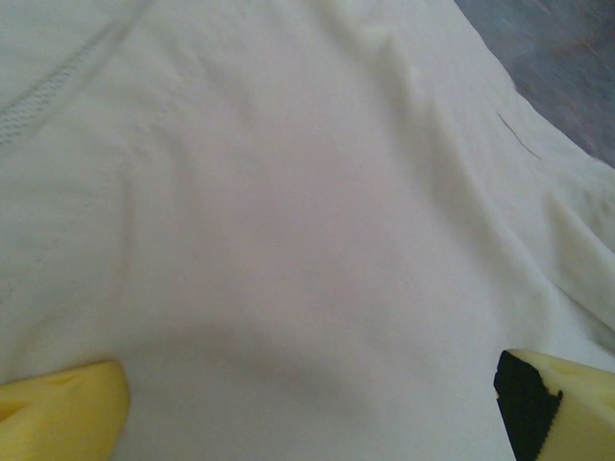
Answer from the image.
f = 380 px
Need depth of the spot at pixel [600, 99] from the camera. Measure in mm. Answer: 283 mm
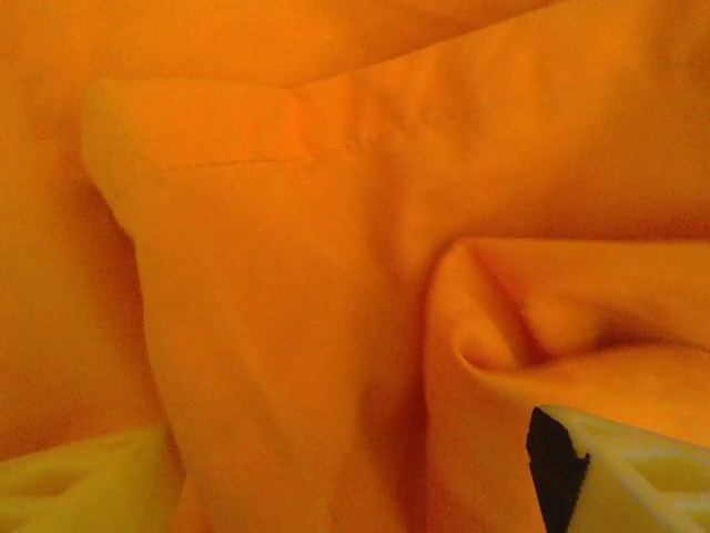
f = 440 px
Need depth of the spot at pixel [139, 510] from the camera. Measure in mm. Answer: 77 mm
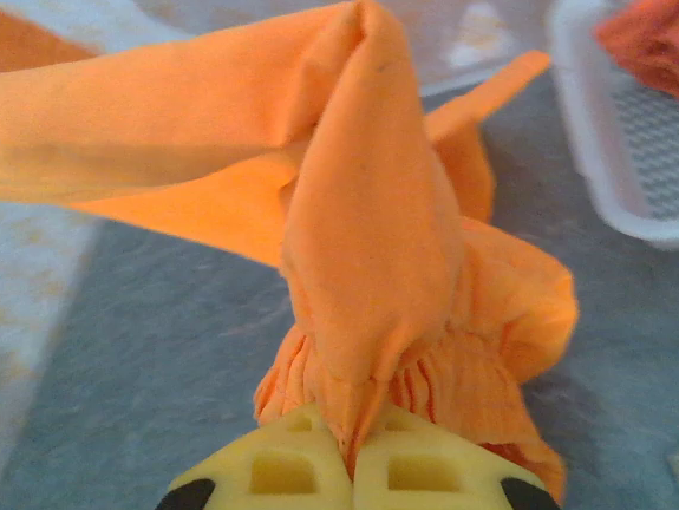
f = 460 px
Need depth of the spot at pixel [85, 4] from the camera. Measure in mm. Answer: 599 mm
